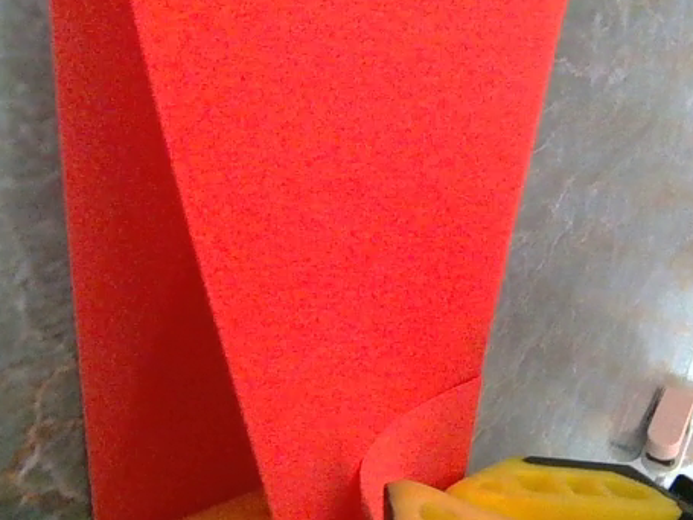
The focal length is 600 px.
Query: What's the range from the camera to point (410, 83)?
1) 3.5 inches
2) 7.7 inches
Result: 1)
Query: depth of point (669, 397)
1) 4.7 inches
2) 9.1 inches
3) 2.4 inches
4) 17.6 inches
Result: 4)
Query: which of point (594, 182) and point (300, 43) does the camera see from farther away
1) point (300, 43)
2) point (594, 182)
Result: 2)
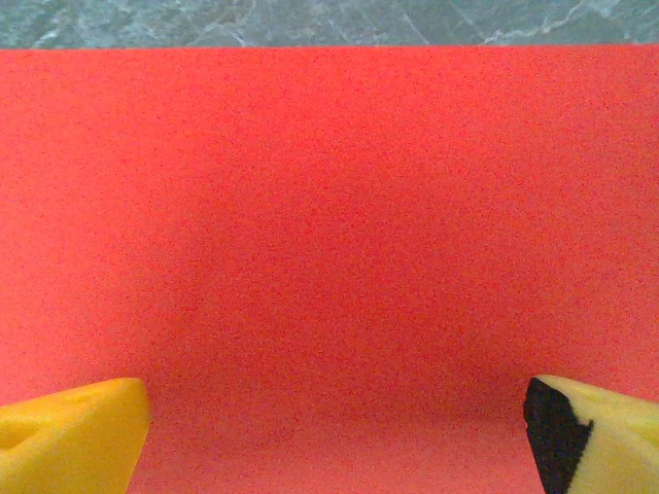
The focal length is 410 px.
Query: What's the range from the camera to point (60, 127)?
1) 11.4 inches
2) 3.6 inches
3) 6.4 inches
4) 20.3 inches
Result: 2)
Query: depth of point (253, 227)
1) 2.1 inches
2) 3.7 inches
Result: 2)
